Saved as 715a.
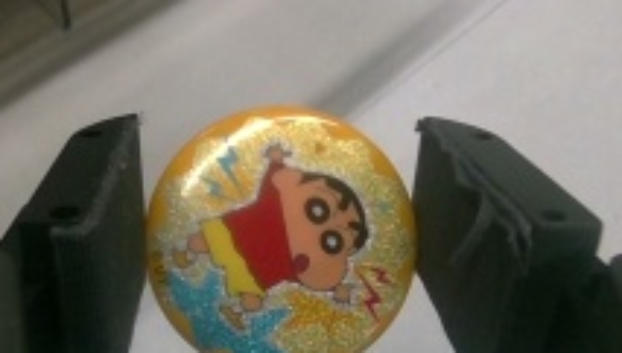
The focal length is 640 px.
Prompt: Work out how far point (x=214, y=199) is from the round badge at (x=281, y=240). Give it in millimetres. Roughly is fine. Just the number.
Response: 11

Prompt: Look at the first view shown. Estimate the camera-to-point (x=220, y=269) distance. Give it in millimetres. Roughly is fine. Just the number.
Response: 90

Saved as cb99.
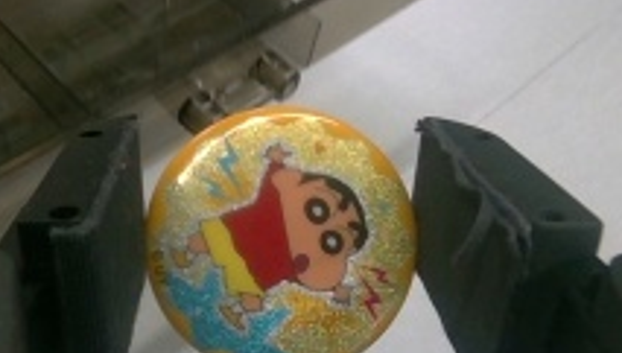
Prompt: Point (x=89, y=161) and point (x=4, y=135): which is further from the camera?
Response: point (x=4, y=135)

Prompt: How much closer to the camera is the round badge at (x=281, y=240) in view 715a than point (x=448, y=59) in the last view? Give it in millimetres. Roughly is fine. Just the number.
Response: 230

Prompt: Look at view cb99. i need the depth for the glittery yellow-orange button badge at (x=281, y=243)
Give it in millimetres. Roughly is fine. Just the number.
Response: 92

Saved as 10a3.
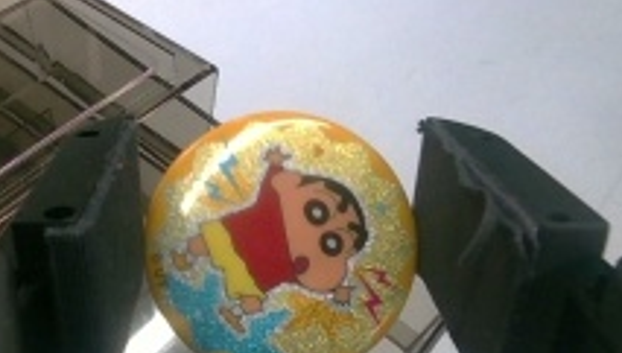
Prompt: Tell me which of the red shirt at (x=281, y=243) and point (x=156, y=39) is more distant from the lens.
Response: point (x=156, y=39)

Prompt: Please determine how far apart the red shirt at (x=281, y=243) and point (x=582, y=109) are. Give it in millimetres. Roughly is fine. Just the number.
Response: 296

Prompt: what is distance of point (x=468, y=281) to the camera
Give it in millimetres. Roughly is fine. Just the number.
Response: 91

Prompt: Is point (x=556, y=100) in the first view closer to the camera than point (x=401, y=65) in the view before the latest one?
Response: yep

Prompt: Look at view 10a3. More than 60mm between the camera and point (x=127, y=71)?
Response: yep

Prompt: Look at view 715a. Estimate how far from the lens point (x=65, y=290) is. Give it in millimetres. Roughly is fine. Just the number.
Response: 73

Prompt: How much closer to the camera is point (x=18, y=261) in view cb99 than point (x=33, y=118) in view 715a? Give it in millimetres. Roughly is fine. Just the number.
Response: 108

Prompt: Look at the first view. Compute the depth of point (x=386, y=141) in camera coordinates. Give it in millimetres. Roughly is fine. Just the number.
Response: 200

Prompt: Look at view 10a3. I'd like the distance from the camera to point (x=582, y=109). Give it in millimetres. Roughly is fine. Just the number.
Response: 347

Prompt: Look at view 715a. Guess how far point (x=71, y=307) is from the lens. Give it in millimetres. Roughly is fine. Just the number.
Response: 74

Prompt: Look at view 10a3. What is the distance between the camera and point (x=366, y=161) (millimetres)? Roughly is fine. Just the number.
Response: 97

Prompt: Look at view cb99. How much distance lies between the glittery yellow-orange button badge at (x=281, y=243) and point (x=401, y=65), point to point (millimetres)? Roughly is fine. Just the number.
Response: 233

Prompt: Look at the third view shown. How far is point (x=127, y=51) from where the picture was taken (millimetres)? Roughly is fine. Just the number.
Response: 157

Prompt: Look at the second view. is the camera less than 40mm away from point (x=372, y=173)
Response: nope

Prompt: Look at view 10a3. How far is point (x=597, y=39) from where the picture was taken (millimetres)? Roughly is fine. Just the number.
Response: 395

